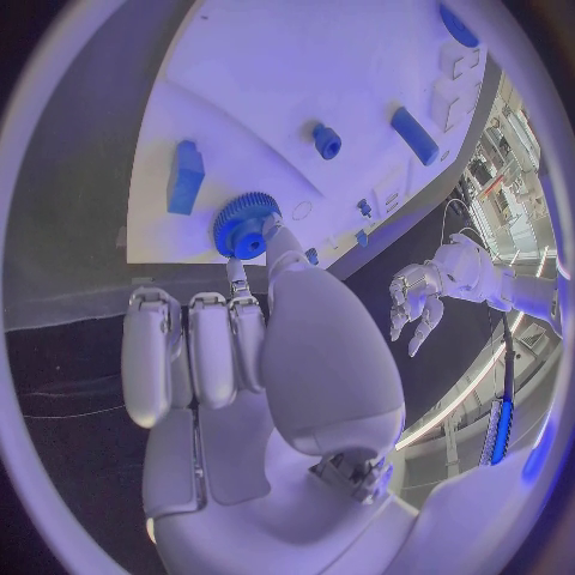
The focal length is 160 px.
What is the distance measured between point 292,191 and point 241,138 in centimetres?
6.5

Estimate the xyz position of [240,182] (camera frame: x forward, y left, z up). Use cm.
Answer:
(9.9, 2.9, 5.7)

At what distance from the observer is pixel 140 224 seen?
77 millimetres

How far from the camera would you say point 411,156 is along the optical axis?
0.470ft

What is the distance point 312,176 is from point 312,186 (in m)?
0.030

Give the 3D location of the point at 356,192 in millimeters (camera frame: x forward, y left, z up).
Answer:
(172, -90, 93)

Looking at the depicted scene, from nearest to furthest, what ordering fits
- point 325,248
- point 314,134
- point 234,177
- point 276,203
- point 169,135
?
point 169,135 → point 314,134 → point 234,177 → point 276,203 → point 325,248

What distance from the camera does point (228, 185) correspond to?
0.096 metres

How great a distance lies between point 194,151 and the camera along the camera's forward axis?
0.060 metres

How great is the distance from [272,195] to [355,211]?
5.80 inches

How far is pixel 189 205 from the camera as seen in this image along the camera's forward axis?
0.067 meters

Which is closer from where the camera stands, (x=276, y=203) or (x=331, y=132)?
(x=331, y=132)

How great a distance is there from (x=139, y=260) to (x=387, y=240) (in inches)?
25.13

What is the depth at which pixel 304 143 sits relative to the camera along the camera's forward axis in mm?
78

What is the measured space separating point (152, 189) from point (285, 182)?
0.094m

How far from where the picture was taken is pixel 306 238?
0.715 ft

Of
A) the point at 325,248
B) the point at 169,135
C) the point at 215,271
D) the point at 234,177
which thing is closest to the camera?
the point at 169,135

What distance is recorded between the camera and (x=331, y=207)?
180 mm

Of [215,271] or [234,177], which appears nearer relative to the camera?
[234,177]

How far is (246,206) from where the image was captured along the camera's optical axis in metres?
0.107

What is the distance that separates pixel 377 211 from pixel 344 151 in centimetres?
19.2

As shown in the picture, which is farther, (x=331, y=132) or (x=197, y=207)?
(x=197, y=207)

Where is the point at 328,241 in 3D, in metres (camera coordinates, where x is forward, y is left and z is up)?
(0.261, -0.078, 0.062)
